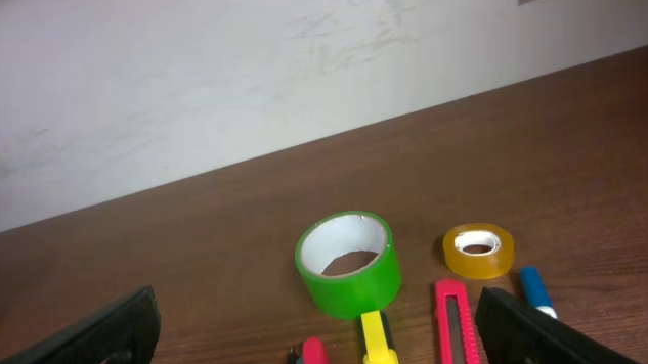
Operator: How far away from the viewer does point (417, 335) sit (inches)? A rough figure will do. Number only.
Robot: 10
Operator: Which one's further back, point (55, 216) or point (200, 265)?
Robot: point (55, 216)
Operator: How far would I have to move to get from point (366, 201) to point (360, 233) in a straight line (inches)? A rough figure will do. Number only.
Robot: 4
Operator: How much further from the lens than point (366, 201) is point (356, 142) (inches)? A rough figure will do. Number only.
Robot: 6
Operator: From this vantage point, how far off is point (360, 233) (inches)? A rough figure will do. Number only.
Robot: 13
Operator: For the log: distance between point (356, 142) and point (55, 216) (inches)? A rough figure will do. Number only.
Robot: 26
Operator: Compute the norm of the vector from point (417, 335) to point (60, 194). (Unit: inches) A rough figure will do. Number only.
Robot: 30
